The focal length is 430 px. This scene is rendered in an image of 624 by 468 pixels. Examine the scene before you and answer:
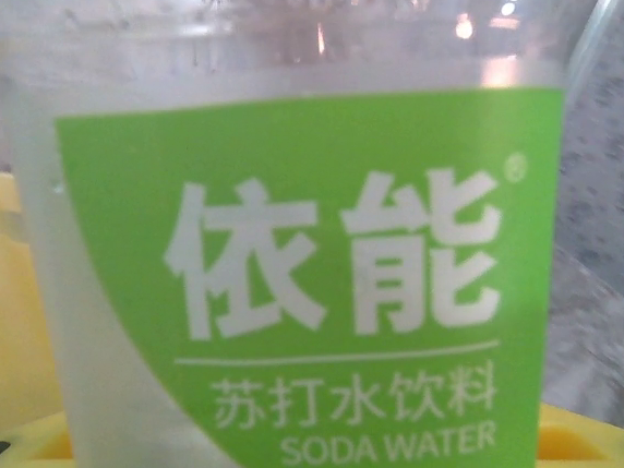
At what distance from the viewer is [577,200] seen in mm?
741

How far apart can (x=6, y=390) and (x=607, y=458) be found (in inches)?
15.99

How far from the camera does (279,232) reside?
0.05 m

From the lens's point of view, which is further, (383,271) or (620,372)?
(620,372)

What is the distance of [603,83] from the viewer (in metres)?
0.65

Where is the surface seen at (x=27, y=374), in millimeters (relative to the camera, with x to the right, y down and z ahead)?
(-225, 111, 333)

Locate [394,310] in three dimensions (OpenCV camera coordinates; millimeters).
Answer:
(10, 9, 50)

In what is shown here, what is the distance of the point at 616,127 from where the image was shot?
2.145 ft

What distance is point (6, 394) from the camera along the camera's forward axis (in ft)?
1.10

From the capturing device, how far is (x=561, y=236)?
2.578 feet

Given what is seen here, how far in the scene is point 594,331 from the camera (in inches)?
23.08

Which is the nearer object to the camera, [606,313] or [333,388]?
[333,388]

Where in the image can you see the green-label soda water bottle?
[308, 286]

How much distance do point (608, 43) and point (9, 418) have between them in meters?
0.87

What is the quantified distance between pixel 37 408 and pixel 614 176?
2.684ft

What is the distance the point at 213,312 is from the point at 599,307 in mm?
723

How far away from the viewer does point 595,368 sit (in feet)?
1.78

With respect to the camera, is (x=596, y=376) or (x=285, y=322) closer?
(x=285, y=322)
